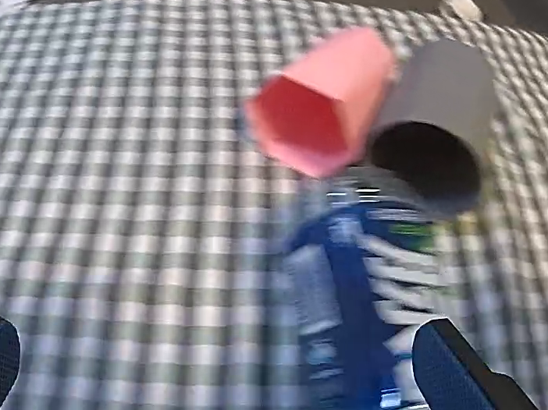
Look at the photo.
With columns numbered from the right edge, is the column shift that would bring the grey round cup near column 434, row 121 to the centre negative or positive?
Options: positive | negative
positive
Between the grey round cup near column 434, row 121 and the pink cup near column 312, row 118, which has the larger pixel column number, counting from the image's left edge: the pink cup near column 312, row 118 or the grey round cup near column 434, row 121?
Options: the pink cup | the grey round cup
the grey round cup
